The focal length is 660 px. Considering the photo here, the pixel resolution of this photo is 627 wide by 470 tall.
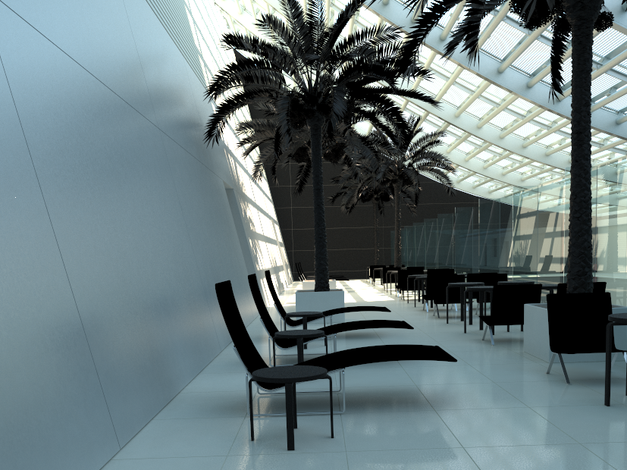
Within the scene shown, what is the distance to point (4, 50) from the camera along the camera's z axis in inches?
191

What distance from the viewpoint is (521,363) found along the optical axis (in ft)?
25.5

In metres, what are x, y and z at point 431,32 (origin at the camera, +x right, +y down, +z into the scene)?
(3.42, -5.75, 20.14)

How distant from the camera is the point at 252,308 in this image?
49.2 ft

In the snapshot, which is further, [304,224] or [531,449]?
[304,224]

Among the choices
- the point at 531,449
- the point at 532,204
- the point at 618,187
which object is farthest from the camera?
the point at 532,204

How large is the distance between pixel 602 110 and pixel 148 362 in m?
17.9

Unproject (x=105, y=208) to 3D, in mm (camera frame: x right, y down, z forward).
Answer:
(-1852, -226, 6079)

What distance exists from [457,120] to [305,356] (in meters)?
19.1

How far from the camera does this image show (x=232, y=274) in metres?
13.2

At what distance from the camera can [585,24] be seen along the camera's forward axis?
8.38 meters

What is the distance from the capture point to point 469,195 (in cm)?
3875

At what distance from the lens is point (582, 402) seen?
18.4 ft

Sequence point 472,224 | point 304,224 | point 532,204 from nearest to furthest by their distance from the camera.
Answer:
point 532,204, point 472,224, point 304,224

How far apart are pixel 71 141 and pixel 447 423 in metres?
3.84

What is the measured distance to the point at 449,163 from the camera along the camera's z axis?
27221 millimetres

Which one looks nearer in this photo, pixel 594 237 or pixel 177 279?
pixel 177 279

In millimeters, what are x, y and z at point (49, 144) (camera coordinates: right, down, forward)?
(-1961, -655, 5160)

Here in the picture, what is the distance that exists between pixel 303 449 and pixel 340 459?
373 millimetres

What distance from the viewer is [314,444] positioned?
15.1 feet

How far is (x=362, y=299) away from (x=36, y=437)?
17.2 meters

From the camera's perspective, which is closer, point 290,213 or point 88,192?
point 88,192

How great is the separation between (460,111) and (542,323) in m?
18.3
